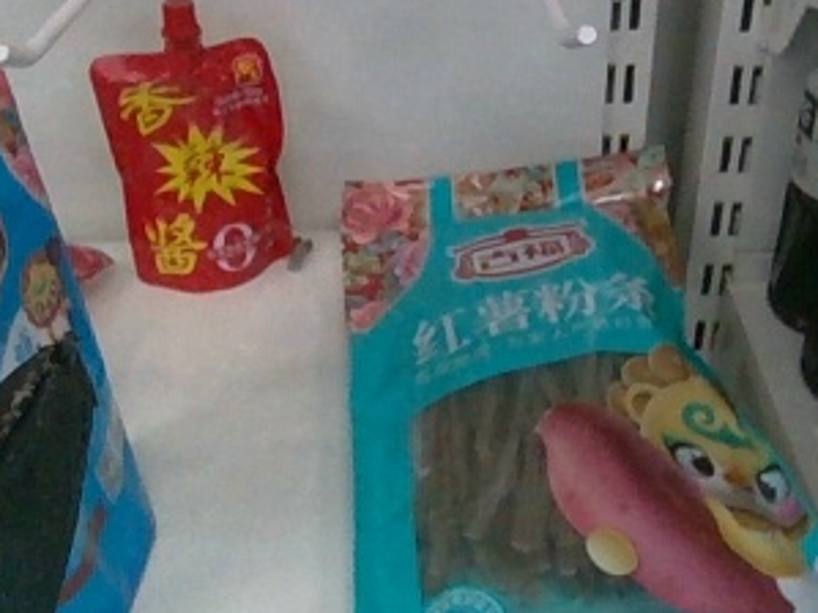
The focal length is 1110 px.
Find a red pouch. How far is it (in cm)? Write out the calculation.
Location: (192, 173)
Opposite edges: (116, 164), (284, 124)
Apparent size = sqrt((284 - 116)^2 + (164 - 124)^2) = 173 px
Actual size ≈ 9.5 cm
Distance from the camera = focal length * actual size / apparent size = 1110 * 9.5 / 173 = 61.0 cm
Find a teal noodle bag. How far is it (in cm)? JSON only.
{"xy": [589, 502], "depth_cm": 44.5}
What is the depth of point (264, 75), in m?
0.607
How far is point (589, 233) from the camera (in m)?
0.613
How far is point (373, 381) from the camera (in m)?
0.552
